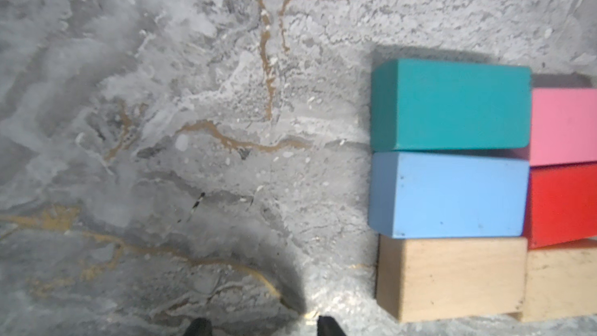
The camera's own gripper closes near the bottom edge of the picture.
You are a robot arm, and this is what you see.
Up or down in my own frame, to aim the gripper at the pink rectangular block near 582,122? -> It's up.
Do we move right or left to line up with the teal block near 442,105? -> That's right.
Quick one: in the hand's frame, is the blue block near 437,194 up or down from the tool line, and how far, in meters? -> Shift 0.040 m up.
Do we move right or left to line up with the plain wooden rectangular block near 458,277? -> That's right.
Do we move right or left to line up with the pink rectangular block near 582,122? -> That's right.
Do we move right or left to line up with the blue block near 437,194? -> That's right.
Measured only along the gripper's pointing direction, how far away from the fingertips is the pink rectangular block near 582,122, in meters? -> Roughly 0.046 m.
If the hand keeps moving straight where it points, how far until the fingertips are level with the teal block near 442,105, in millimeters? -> Roughly 33 mm ahead of the tips.
